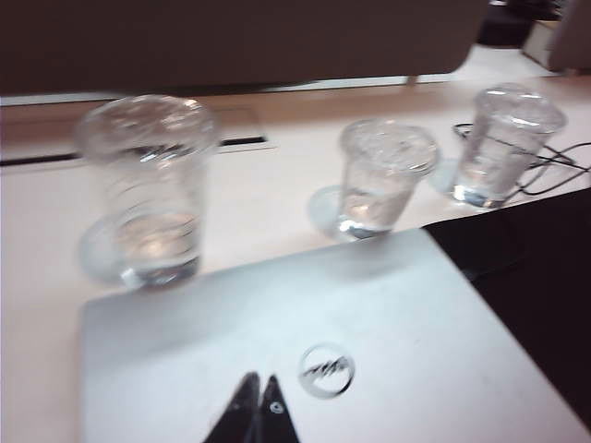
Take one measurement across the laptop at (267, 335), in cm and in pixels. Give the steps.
Real size ≈ 34.0 cm
Endpoints: (81, 335), (512, 335)
Apparent size = 512 − 81 = 431 px
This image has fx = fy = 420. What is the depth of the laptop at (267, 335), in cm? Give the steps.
Distance = focal length × real size / apparent size = 420 × 34.0 / 431 = 33.1 cm
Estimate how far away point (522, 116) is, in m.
0.437
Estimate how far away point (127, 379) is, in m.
0.287
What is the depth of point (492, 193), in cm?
49.3
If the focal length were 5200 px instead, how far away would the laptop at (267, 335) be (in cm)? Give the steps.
Distance = focal length × real size / apparent size = 5200 × 34.0 / 431 = 410.2 cm
